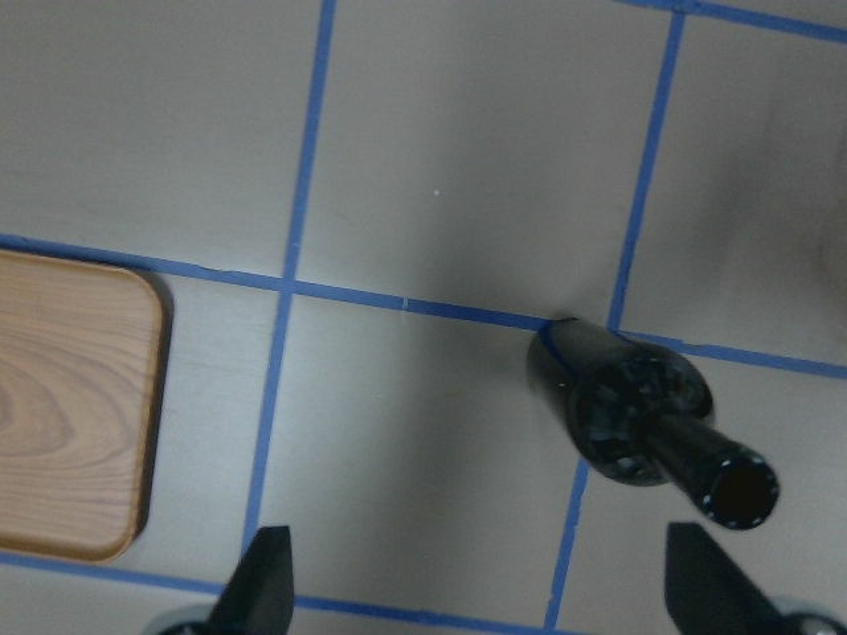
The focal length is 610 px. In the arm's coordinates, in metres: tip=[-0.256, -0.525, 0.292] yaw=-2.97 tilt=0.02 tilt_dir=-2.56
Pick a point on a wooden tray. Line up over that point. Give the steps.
Wooden tray: pixel (84, 327)
Spot straight below the gripper: (437, 357)
Gap right in the image ~ -0.257 m
Gap up in the image ~ 0.025 m
Image right, in the arm's axes = (cos(yaw), sin(yaw)) = (cos(-2.97), sin(-2.97)) = (-0.985, -0.171)
Image up, in the arm's axes = (-sin(yaw), cos(yaw)) = (0.171, -0.985)
Move = gap right * image right + gap up * image up = -0.257 * (-0.985, -0.171) + 0.025 * (0.171, -0.985) = (0.257, 0.019) m
Target = tip + move = (-0.256, -0.525) + (0.257, 0.019) = (0.001, -0.506) m
Length of the move = sqrt(0.257**2 + 0.019**2) = 0.258 m
Lined up before the move (within 0.02 m)? 0.258 >= 0.02, so no
